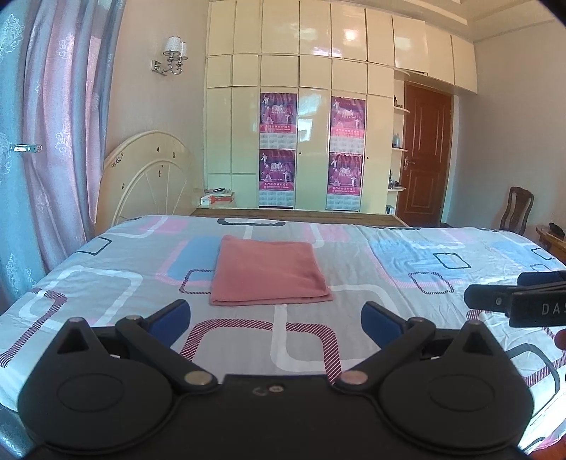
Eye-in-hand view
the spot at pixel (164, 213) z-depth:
1.758 metres.
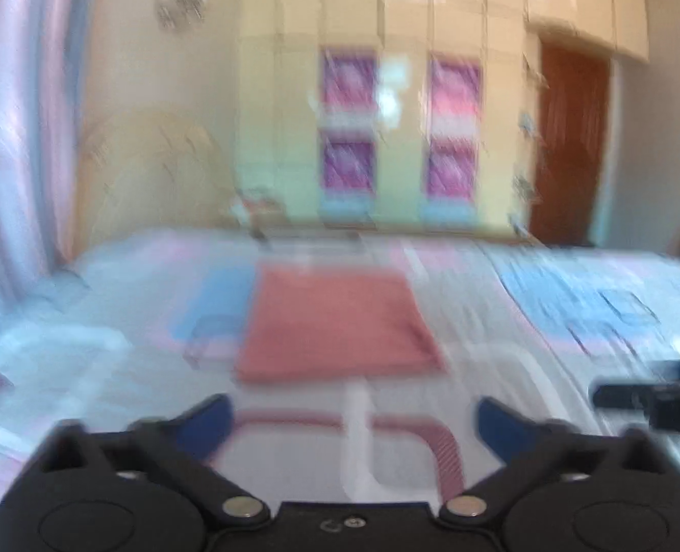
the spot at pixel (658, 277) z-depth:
0.743 metres.
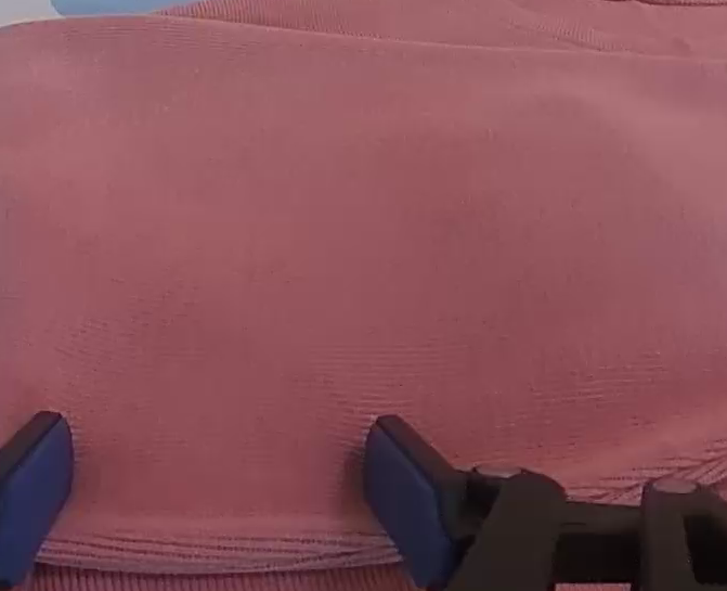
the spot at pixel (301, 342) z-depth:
0.173 metres.
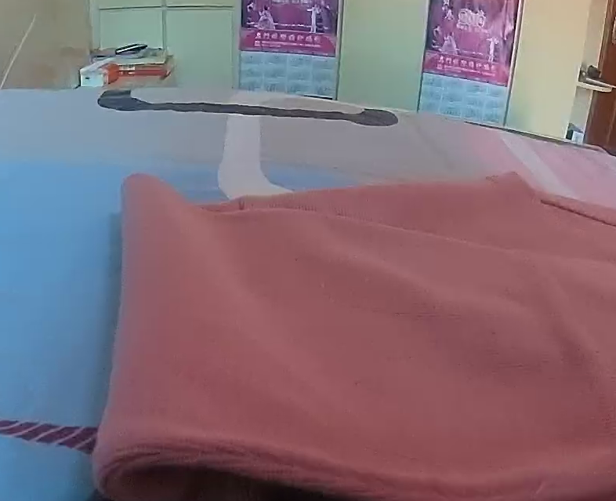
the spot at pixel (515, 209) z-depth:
0.339 metres.
